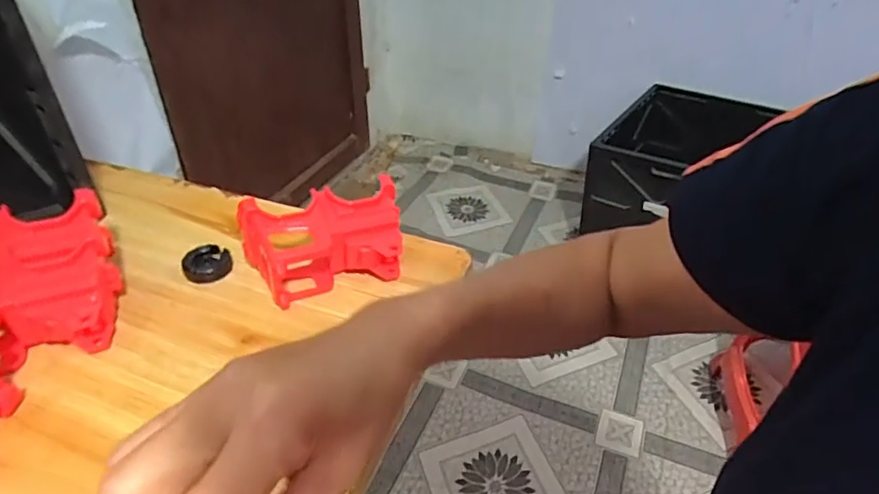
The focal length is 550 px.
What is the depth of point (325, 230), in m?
0.50
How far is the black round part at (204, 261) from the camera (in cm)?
56.0
